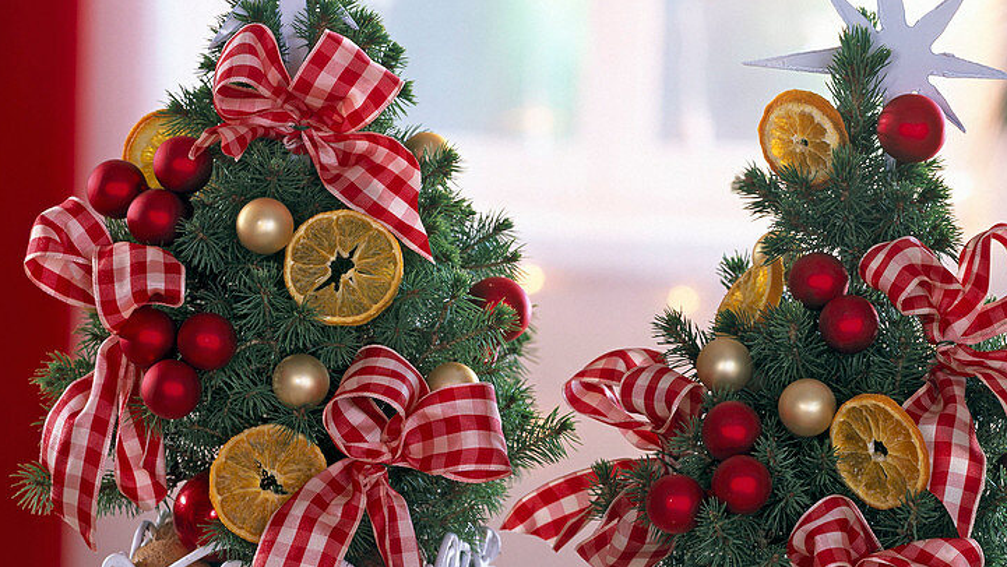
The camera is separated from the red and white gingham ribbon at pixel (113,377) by 1.3 metres.
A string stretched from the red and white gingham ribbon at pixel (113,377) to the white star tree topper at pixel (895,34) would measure 0.4 metres.
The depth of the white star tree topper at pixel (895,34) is 1.3 metres.
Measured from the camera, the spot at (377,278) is 1.3 metres away.
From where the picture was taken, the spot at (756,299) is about 1.3 metres away.
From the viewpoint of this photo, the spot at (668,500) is 1.2 metres away.
